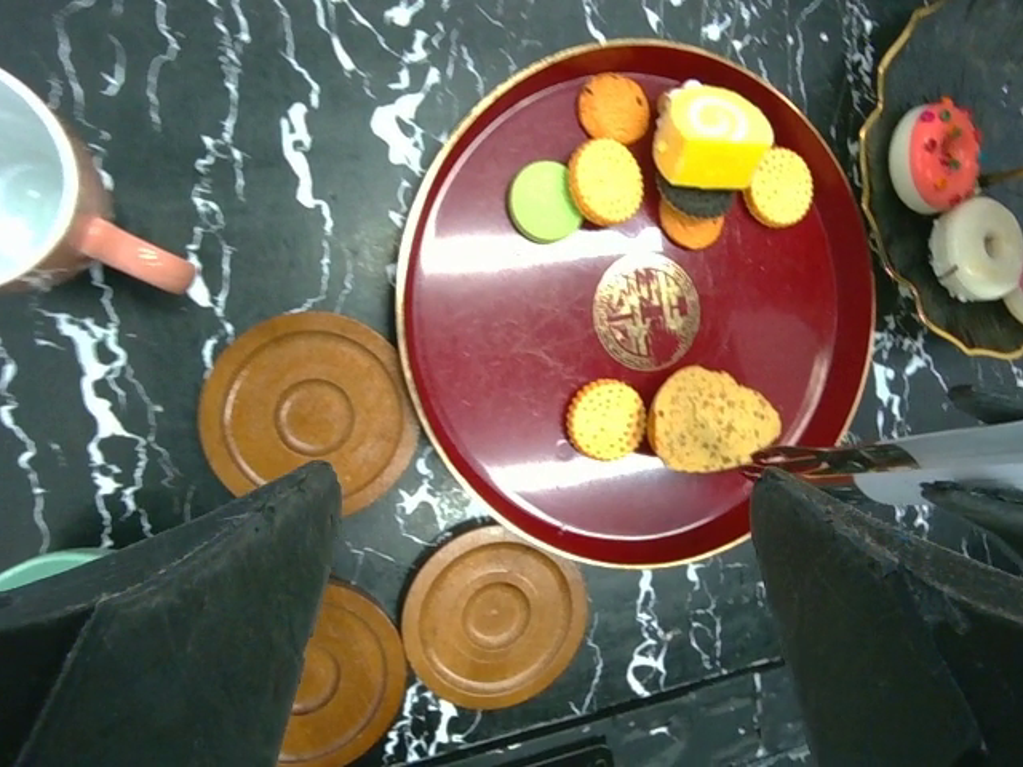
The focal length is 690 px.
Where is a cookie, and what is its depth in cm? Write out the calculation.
Location: (609, 104)
Endpoints: (577, 108), (649, 108)
Size in the image = 649 - 577 = 72 px
Real size ≈ 4.3 cm
Depth = focal length · real size / size in the image = 690 · 4.3 / 72 = 41.2 cm
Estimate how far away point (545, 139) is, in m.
0.39
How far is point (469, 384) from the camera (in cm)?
38.8
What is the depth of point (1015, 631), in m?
0.06
